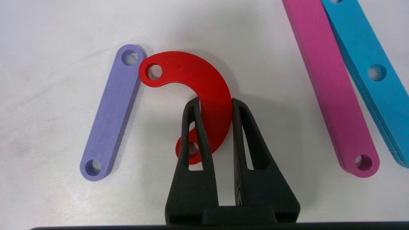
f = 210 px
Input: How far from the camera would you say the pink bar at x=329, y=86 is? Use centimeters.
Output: 11.9 centimeters
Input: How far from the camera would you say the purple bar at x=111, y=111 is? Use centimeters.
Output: 12.7 centimeters
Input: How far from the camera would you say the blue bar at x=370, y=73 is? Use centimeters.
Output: 12.0 centimeters
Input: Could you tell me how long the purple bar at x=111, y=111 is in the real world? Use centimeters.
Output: 8.9 centimeters
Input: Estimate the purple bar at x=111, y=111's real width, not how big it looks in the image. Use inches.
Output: 0.8 inches
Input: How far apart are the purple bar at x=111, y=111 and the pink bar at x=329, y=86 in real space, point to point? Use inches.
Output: 5.1 inches
